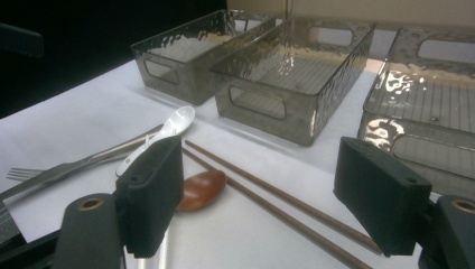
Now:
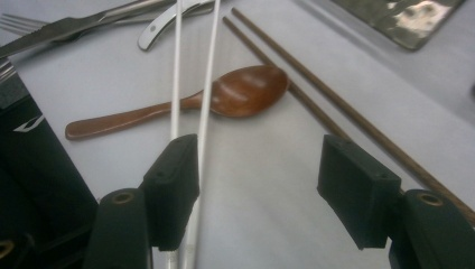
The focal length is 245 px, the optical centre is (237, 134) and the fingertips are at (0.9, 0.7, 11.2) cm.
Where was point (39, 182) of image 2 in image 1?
out of view
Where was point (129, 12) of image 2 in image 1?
[111, 153]
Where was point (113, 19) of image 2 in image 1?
[98, 159]
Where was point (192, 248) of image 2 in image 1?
out of view
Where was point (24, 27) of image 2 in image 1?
[25, 175]
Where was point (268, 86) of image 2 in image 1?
[211, 183]
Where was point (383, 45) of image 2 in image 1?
[289, 146]
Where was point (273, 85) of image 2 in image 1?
[215, 182]
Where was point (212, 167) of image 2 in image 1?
[175, 253]
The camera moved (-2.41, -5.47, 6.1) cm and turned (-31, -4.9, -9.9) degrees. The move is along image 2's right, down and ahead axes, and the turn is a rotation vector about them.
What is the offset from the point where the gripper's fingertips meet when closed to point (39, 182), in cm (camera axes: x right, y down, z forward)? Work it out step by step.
Match in image 1: out of view, so can't triangulate
Depth by eye ≈ 24.1 cm
Right of the camera ≈ -19.7 cm
Down from the camera ≈ 4.7 cm
From the fingertips = (right, down, depth) − fingertips = (-19.7, 4.7, 24.1) − (0.9, 0.7, 11.2) = (-20.6, 4.0, 12.9) cm
Would the fingertips close on that exact spot? no
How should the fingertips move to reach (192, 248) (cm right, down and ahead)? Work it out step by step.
Match in image 1: out of view, so can't triangulate
Depth by eye ≈ 16.8 cm
Right of the camera = (x − centre x) × depth ÷ focal length = (192 − 237) × 16.8 ÷ 245 = -3.1 cm
Down from the camera = (y − centre y) × depth ÷ focal length = (248 − 134) × 16.8 ÷ 245 = 7.8 cm
From the fingertips = (right, down, depth) − fingertips = (-3.1, 7.8, 16.8) − (0.9, 0.7, 11.2) = (-4.0, 7.1, 5.6) cm
Would the fingertips close on that exact spot? no
